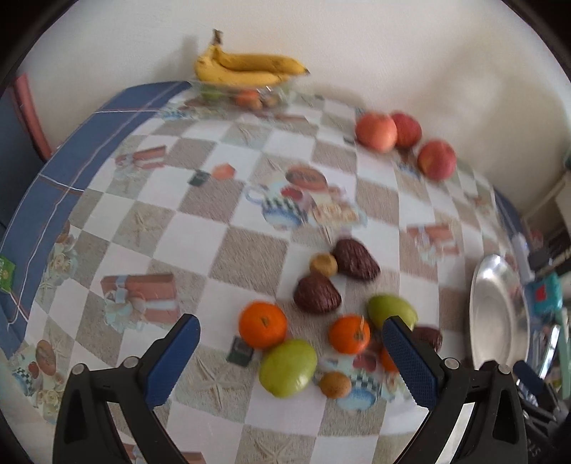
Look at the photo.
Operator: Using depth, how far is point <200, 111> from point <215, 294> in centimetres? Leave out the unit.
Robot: 33.6
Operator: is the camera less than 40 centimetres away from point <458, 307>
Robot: Yes.
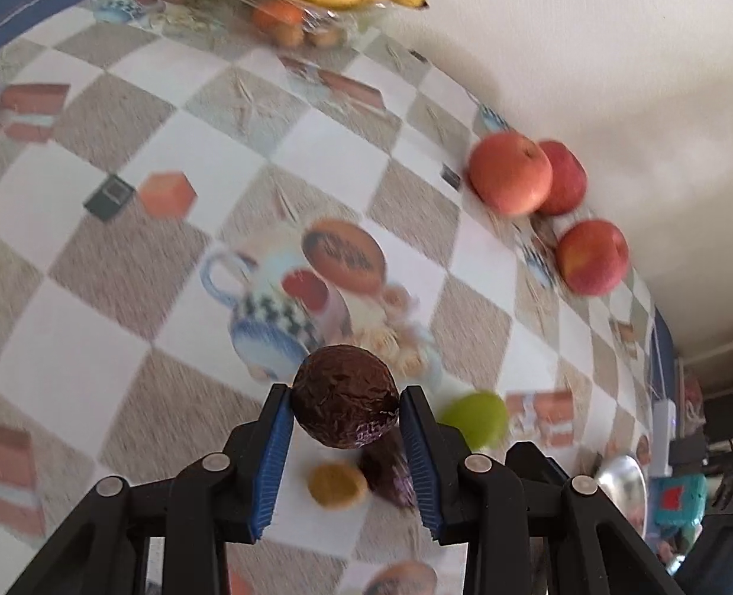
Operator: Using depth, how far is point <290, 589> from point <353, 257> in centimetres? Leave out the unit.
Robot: 18.6
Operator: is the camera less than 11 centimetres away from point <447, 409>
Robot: No.
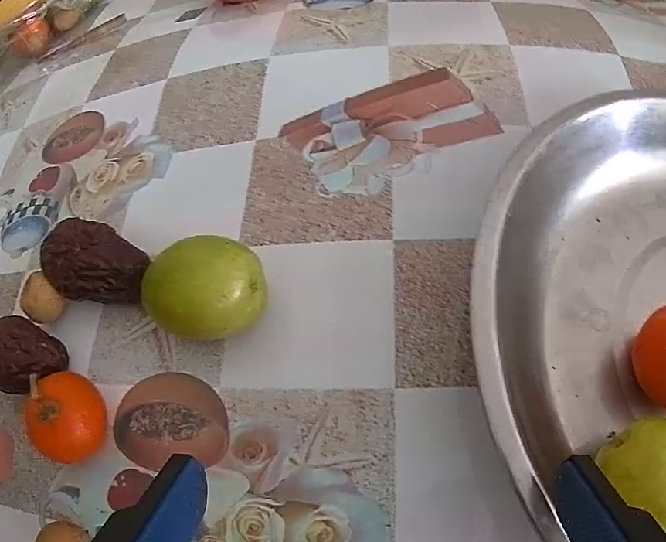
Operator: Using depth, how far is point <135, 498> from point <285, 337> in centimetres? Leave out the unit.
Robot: 8.8
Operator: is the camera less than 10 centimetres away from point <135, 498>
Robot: No.
